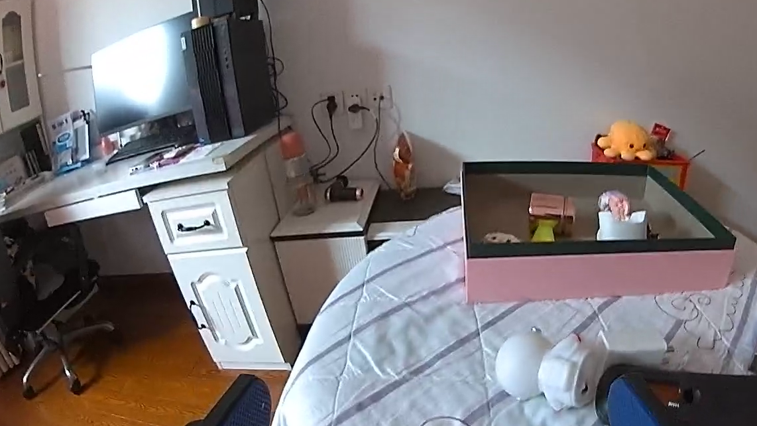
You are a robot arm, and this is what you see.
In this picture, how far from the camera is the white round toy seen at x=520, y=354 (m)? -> Approximately 0.259 m
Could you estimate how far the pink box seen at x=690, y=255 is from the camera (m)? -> Approximately 0.338 m
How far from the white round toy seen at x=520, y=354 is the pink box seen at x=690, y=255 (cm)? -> Approximately 21.5 cm
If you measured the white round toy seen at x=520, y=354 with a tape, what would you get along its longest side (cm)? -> Approximately 4.6 cm
